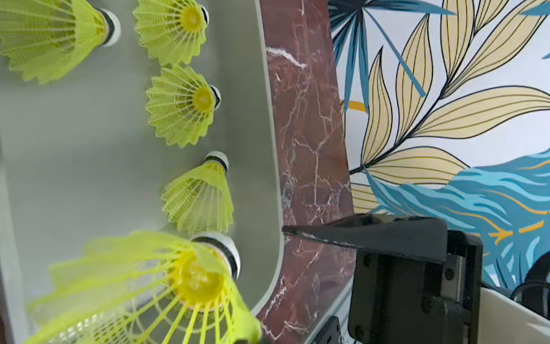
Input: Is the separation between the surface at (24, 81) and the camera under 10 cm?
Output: No.
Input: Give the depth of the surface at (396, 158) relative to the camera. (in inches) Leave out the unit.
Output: 29.7
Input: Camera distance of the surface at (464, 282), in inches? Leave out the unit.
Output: 8.3
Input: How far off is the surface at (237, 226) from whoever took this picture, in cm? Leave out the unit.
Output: 41.7
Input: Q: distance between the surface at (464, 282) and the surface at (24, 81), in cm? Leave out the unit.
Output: 28.5
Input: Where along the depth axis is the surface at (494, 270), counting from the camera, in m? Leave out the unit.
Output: 0.714
